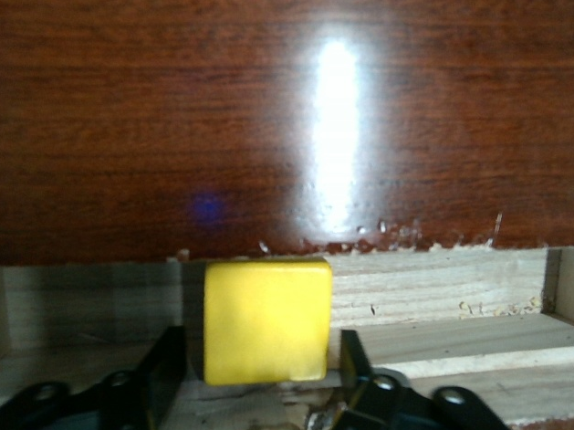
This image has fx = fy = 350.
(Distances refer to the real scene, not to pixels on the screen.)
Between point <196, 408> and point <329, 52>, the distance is 138 mm.
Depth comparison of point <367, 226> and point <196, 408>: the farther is point <196, 408>.
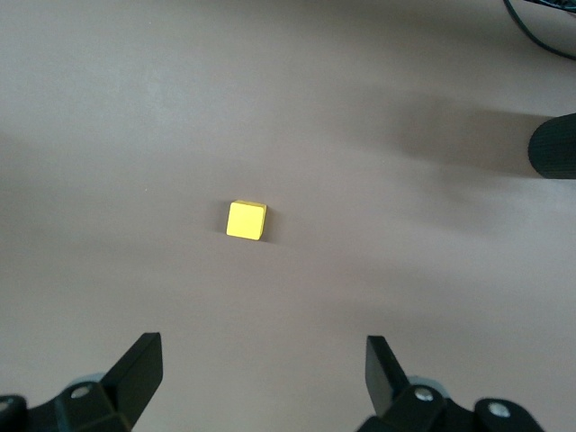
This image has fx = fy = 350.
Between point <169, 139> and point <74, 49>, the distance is 197 mm.
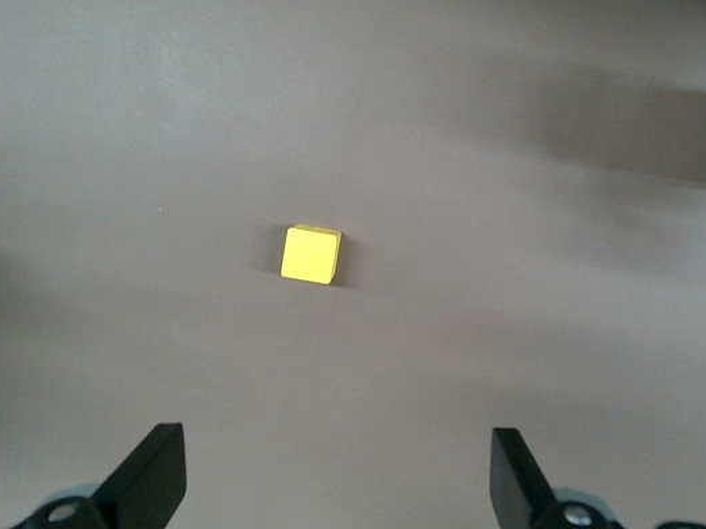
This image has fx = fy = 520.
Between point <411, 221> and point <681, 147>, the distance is 292 mm.
